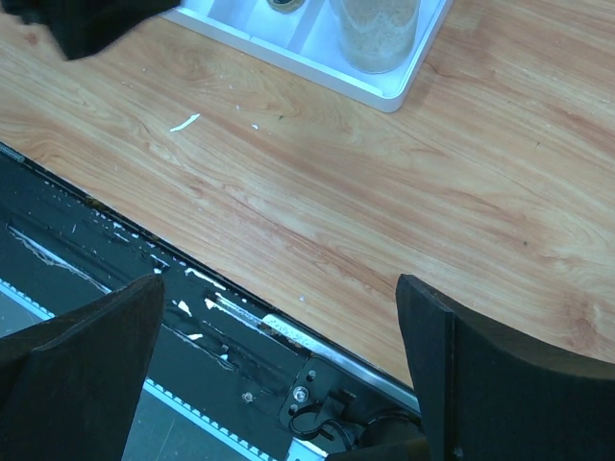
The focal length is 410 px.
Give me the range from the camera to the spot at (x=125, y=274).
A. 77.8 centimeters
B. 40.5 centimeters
B

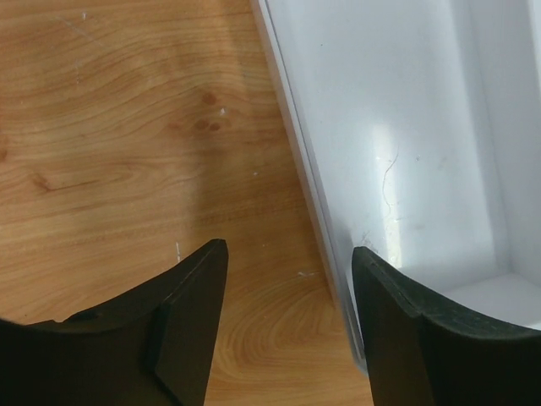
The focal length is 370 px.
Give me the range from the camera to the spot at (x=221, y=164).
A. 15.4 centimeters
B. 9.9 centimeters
A

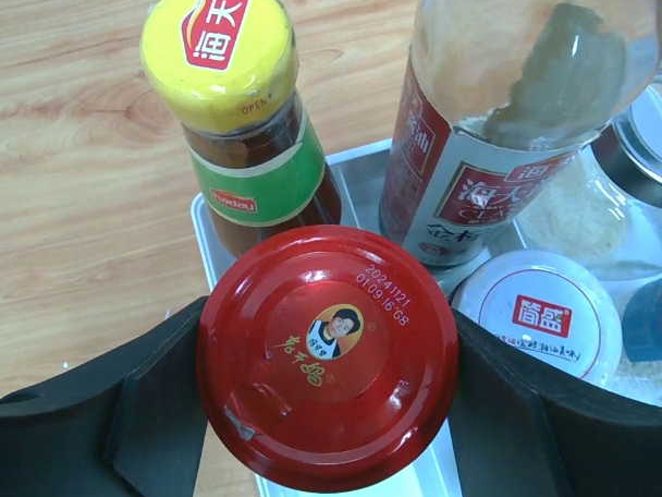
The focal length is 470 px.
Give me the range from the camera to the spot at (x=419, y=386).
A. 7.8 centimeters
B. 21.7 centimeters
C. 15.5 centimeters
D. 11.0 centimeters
D

